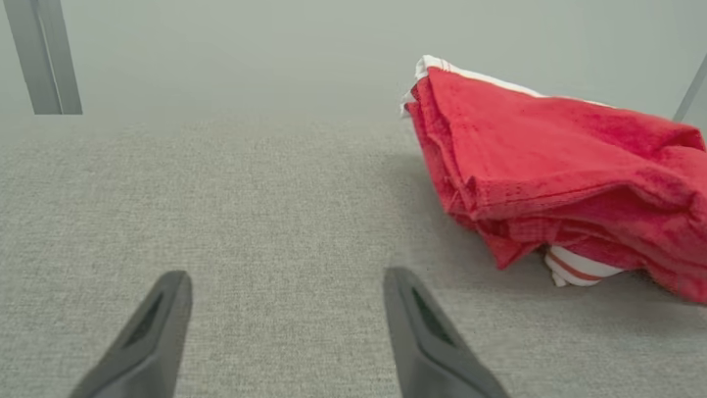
camera to the garment @ (603, 189) distance pls
22.1 cm

Compute the depth of point (288, 44) in camera coordinates.
69.9 cm

Depth of point (210, 386) from the viewer?
18.4 cm

